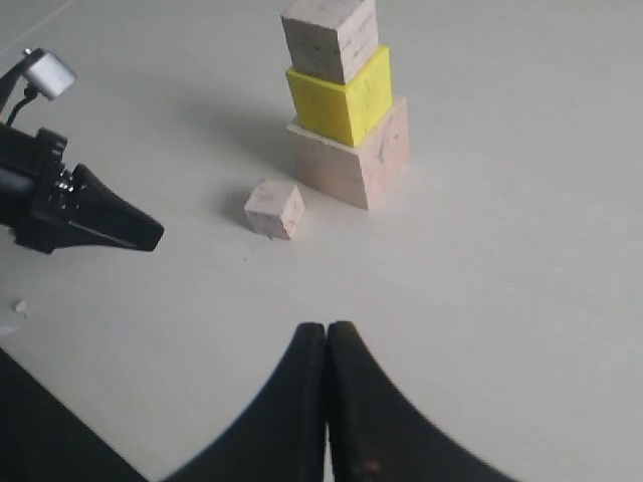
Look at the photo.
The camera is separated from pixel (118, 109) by 644 millimeters.
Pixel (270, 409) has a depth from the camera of 80 millimeters.
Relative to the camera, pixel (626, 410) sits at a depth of 330 millimeters.
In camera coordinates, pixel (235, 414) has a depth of 380 millimeters.
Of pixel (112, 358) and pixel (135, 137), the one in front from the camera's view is pixel (112, 358).
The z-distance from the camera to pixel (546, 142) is 480 millimeters.
